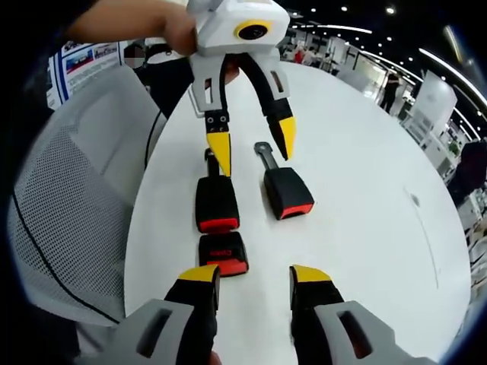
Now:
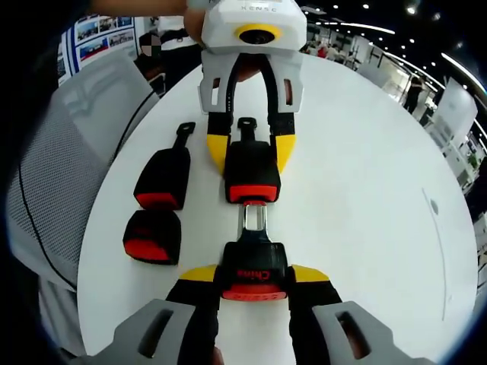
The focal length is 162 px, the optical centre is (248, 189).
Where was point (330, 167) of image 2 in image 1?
[332, 179]
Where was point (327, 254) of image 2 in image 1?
[343, 241]
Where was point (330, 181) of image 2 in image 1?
[334, 189]
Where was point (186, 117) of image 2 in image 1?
[203, 143]
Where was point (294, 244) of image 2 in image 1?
[321, 238]
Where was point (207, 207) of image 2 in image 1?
[255, 223]
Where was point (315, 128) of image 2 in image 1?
[314, 146]
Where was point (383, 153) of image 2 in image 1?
[368, 159]
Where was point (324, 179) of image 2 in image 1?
[330, 189]
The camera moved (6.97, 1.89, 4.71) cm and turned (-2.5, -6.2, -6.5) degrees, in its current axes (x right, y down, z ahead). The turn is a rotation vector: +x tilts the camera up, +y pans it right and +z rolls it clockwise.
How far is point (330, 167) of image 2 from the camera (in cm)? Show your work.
Same point in image 1: (332, 179)
Lens distortion: too large to triangulate
Depth ≈ 20.1 cm
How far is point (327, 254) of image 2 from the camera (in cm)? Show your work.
Same point in image 1: (343, 241)
Lens distortion: too large to triangulate
Depth ≈ 13.7 cm
